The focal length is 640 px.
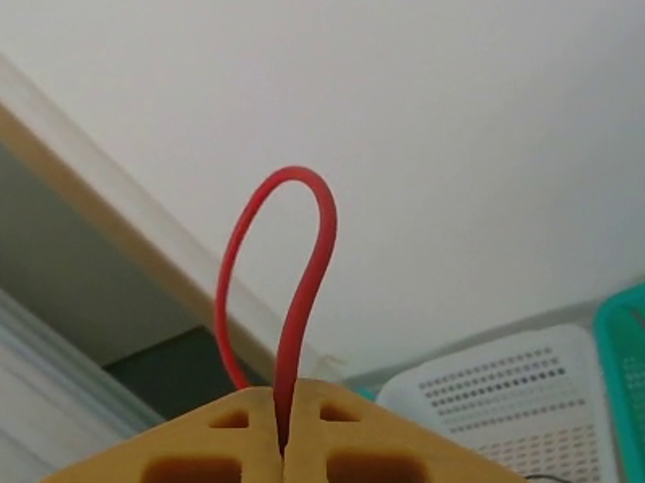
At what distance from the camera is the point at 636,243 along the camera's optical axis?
0.682m

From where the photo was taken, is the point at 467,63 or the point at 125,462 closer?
the point at 125,462

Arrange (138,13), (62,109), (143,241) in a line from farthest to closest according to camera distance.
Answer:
(143,241)
(62,109)
(138,13)

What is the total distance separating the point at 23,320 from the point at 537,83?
2.533 feet

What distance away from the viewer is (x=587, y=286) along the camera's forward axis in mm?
740

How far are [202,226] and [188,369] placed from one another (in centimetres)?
262.8

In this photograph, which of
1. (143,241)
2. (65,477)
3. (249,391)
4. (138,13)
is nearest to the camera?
(65,477)

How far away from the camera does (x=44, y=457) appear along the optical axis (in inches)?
35.88

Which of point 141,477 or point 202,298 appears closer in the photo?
point 141,477

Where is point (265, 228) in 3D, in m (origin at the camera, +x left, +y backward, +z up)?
(0.072, -0.801, 0.017)

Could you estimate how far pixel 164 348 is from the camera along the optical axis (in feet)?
12.089

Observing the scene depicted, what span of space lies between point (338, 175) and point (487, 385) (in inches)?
11.35

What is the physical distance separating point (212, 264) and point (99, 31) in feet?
1.163

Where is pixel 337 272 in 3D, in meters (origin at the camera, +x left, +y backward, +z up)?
(-0.018, -0.827, -0.038)

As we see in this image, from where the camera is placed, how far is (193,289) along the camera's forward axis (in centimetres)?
91.1

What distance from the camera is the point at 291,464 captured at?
71 millimetres

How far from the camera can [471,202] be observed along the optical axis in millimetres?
696

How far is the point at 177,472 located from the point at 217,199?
730 millimetres

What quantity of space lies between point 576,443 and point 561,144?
0.311 m

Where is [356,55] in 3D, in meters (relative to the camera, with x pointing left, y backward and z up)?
(-0.033, -0.605, 0.180)

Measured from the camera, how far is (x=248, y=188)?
76.4 centimetres

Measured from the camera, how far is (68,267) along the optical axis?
3289mm

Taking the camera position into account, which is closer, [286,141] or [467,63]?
[467,63]
